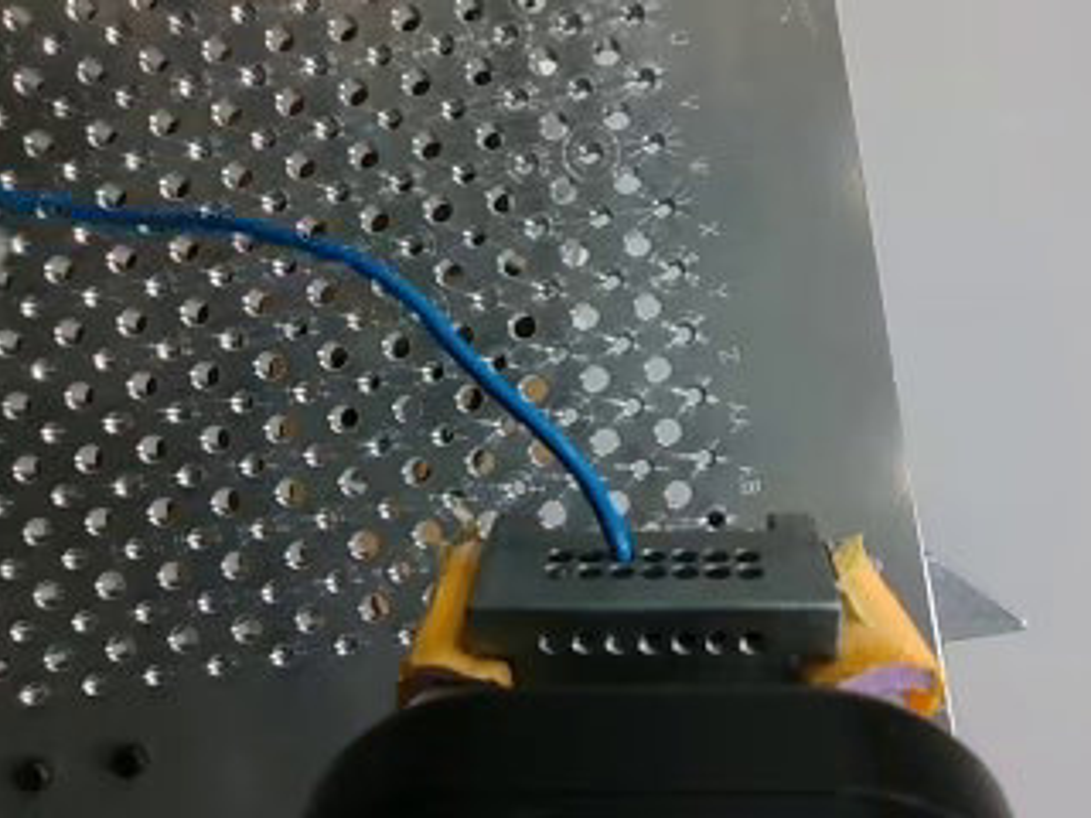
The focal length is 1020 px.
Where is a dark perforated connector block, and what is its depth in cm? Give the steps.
Position in the image: (717, 611)
Opposite edges: (471, 603), (836, 598)
Apparent span = √((836 - 471)² + (603 - 598)²) = 365 px
Actual span ≈ 3.9 cm
Depth = focal length · actual span / apparent span = 1020 · 3.9 / 365 = 10.9 cm
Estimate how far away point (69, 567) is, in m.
0.322
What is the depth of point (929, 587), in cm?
32.3
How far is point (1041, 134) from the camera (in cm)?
32.4
